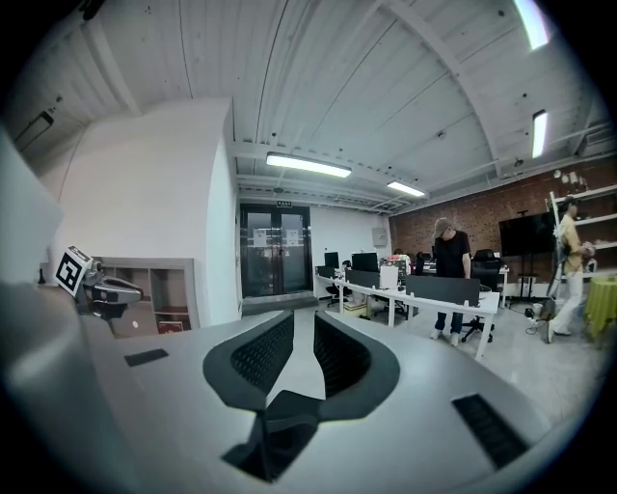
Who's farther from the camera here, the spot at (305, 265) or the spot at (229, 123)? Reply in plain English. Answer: It would be the spot at (305, 265).
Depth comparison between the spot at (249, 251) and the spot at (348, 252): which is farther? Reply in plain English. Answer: the spot at (348, 252)
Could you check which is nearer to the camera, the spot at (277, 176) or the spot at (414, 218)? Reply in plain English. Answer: It's the spot at (277, 176).
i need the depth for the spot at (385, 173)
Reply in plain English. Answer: Looks like 2.64 m.
